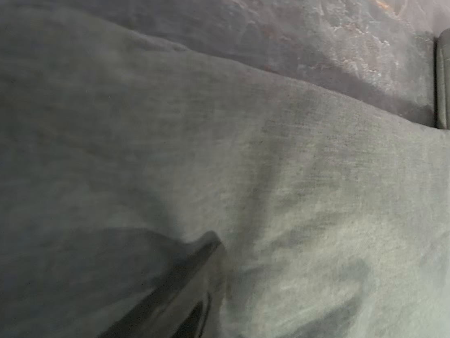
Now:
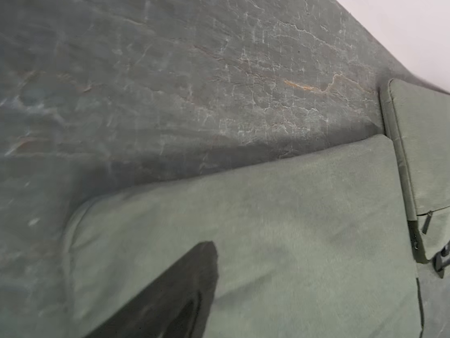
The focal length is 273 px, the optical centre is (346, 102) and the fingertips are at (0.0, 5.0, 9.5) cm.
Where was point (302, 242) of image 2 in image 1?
[392, 259]
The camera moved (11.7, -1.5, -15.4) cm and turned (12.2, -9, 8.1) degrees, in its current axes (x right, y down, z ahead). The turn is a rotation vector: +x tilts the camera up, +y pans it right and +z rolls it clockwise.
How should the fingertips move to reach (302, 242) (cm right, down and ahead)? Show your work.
Same point in image 1: (392, 259)
Lens distortion: small
Corrected for the turn = (392, 259) rotated by (-12.2, 9, -8.1) degrees = (482, 346)
Parallax in x = 482 − 302 = 180 px
Pixels from centre = 482 − 346 = 136 px
Depth = (focal length × move right − pixels from centre × move ahead) ÷ parallax = (273 × 11.7 − 136 × (-15.4)) ÷ 180 = (3194.1 − (-2094.4)) ÷ 180 = 5288.5 ÷ 180 = 29.4 cm
Right of the camera ≈ -4.7 cm
Down from the camera ≈ 14.0 cm
From the fingertips = (right, down, depth) − fingertips = (-4.7, 14.0, 29.4) − (0.0, 5.0, 9.5) = (-4.7, 9.0, 19.9) cm
Between the fingers? no
